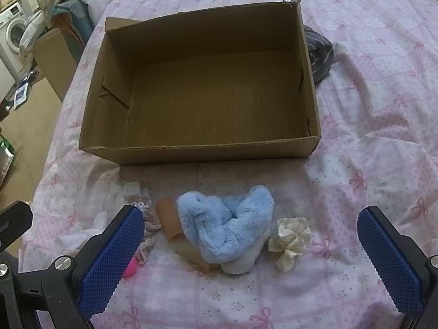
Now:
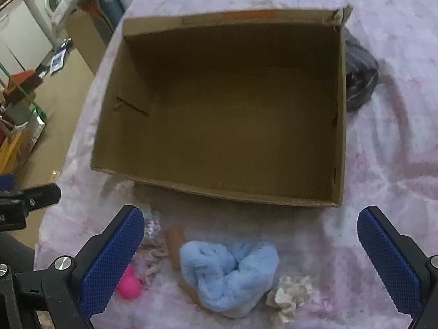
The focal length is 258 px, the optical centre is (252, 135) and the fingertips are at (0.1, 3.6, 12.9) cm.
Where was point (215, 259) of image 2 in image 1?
[212, 206]
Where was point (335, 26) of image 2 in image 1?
[292, 4]
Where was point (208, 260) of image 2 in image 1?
[206, 207]
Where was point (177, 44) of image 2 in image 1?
[155, 37]
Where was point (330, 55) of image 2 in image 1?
[289, 31]
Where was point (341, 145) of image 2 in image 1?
[311, 98]
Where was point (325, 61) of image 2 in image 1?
[285, 40]
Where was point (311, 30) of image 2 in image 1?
[272, 10]
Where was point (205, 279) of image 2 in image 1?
[205, 227]
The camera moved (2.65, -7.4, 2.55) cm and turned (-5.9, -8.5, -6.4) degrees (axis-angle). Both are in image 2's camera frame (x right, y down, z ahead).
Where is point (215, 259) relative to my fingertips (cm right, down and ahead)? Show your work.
Match in image 1: (212, 206)
Lens distortion: too large to triangulate
Depth ≈ 21.6 cm
Right of the camera ≈ -3.4 cm
Down from the camera ≈ 11.4 cm
Offset = (right, down, depth) − fingertips = (-3.4, 11.4, 21.6) − (0.1, 3.6, 12.9) = (-3.5, 7.8, 8.7) cm
Would closing now pinch that exact spot? no
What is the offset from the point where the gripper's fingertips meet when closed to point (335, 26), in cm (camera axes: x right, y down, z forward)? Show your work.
Match in image 1: (292, 4)
Lens distortion: too large to triangulate
Depth ≈ 24.2 cm
Right of the camera ≈ 8.7 cm
Down from the camera ≈ -11.3 cm
Offset = (right, down, depth) − fingertips = (8.7, -11.3, 24.2) − (0.1, 3.6, 12.9) = (8.6, -14.9, 11.3) cm
Would closing now pinch that exact spot? no
